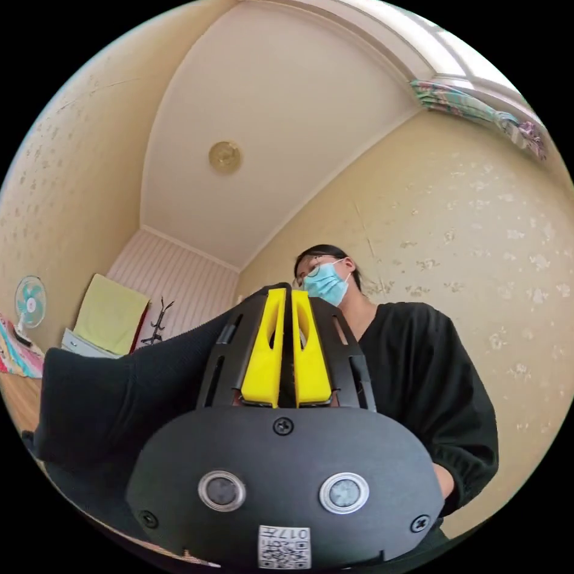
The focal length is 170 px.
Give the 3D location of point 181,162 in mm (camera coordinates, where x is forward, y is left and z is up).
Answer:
(1599, 1355, 1607)

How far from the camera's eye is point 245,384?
0.208 feet

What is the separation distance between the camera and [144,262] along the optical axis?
2460 millimetres

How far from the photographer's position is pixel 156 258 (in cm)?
261.6

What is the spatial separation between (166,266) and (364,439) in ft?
11.498

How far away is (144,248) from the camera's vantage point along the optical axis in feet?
8.317

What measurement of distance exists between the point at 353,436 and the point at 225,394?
0.051 m

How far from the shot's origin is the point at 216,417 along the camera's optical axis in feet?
0.151

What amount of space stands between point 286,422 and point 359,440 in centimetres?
2.6

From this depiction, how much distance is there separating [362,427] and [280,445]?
0.092ft

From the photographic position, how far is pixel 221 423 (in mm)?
44

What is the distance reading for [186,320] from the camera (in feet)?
8.476

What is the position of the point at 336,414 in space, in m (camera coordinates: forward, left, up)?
(0.047, -0.017, -0.044)

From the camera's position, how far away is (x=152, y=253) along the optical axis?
8.549ft

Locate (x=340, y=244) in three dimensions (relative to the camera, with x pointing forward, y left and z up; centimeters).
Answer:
(119.8, -39.5, 31.4)

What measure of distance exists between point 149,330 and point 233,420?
120.81 inches

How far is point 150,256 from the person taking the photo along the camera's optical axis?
100.91 inches
